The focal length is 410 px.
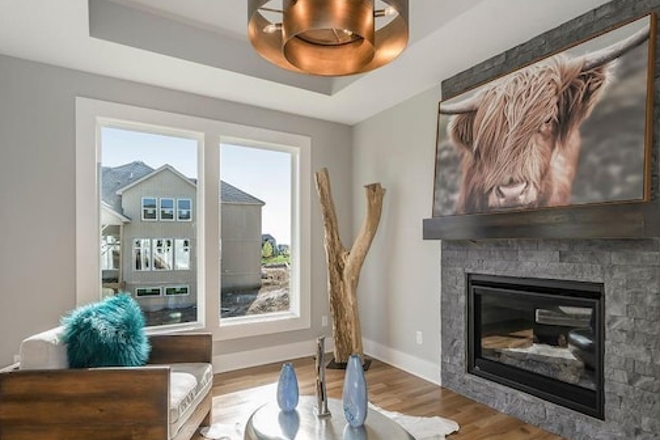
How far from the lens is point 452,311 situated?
10.6ft

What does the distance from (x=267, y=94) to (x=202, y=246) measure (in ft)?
4.82

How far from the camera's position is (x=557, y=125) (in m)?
2.44

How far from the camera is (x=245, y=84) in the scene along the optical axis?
137 inches

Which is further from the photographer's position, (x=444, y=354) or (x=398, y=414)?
(x=444, y=354)

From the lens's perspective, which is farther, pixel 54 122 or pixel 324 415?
pixel 54 122

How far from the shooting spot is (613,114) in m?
2.17

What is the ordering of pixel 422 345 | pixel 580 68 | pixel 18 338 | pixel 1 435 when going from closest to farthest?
pixel 1 435 → pixel 580 68 → pixel 18 338 → pixel 422 345

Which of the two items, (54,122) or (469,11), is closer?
(469,11)

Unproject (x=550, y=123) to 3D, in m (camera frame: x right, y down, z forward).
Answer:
(1.33, -0.58, 2.47)

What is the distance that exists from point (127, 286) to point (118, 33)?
192cm

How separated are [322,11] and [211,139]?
8.24 feet

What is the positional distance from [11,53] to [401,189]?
10.3 feet

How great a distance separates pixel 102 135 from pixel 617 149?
3588 millimetres

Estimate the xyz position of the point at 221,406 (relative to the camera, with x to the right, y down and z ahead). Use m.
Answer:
(-0.78, 1.35, 2.91)

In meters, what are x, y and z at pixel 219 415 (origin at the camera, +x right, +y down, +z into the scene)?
(-0.76, 1.35, 2.76)

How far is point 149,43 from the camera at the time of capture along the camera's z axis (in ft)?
9.56

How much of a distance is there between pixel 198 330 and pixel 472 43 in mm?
3165

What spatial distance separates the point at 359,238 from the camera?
3.89 metres

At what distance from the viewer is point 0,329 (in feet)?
9.53

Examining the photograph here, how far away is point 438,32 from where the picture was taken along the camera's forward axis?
2695 millimetres

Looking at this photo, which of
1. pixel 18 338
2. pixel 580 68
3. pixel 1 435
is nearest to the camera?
pixel 1 435

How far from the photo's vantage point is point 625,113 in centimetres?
213
